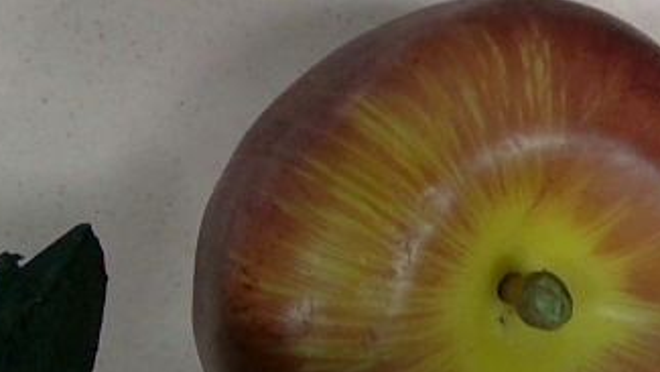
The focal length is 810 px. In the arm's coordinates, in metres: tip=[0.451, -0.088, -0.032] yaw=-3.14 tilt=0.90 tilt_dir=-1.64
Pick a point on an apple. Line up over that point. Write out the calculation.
Apple: pixel (488, 297)
Where the gripper would land: (439, 255)
Error right in the picture ~ 0.002 m
Error up in the picture ~ -0.006 m
Picture right, in the arm's axes = (cos(yaw), sin(yaw)) = (cos(-3.14), sin(-3.14)) = (-1.000, -0.002)
Picture up, in the arm's axes = (-sin(yaw), cos(yaw)) = (0.002, -1.000)
Move = error right * picture right + error up * picture up = 0.002 * (-1.000, -0.002) + (-0.006) * (0.002, -1.000) = (-0.002, 0.006) m
Goal = tip + move = (0.451, -0.088) + (-0.002, 0.006) = (0.449, -0.082) m
Length of the move = sqrt((-0.002)**2 + 0.006**2) = 0.006 m
Already lined up (within 0.02 m)? 0.006 < 0.02, so yes
